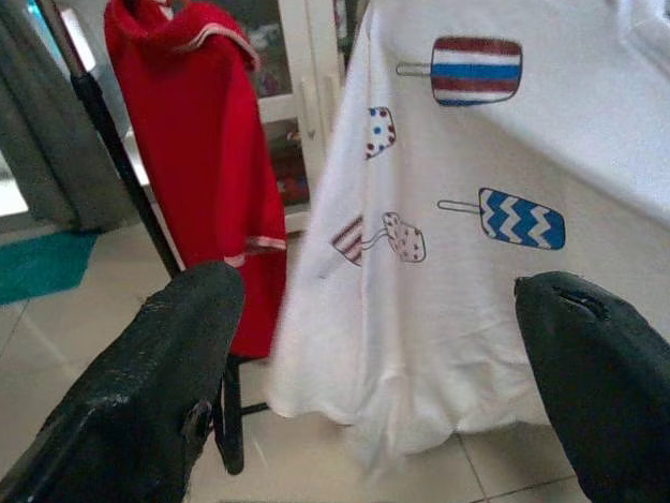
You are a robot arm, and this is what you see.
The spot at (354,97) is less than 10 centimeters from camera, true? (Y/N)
N.
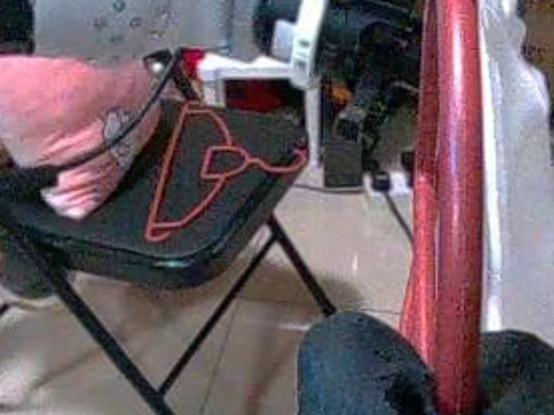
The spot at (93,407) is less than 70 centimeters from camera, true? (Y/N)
N.
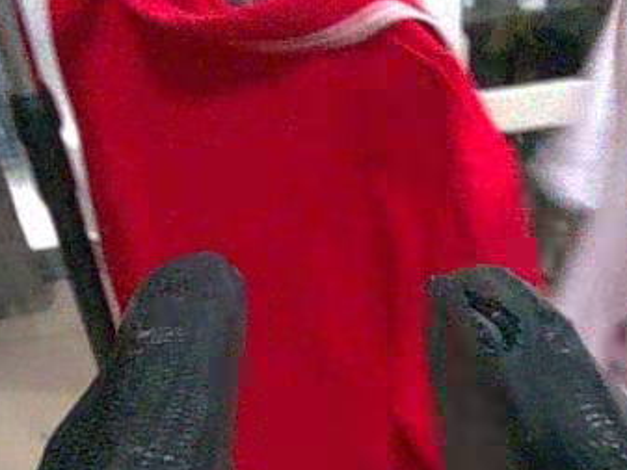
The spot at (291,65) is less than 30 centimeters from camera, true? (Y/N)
N.
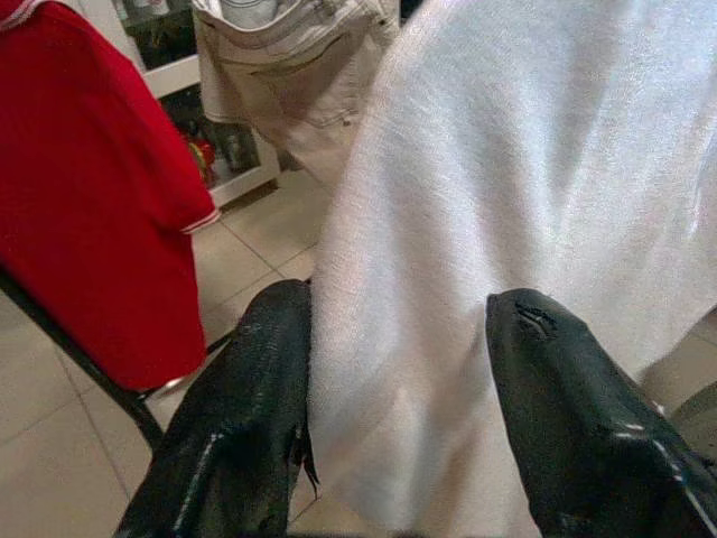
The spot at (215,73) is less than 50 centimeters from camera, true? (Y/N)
N.
